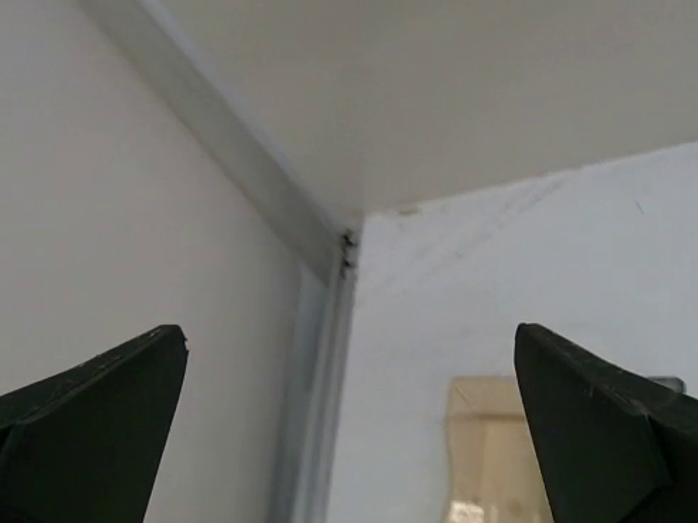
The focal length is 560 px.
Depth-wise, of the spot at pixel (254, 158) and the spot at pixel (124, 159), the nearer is the spot at pixel (124, 159).
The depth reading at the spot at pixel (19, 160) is 385 millimetres.
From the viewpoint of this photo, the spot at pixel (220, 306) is 566 millimetres away.
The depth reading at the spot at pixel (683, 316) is 437 millimetres.
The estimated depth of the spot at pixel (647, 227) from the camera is 496 millimetres.
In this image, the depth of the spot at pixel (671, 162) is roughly 523 millimetres.
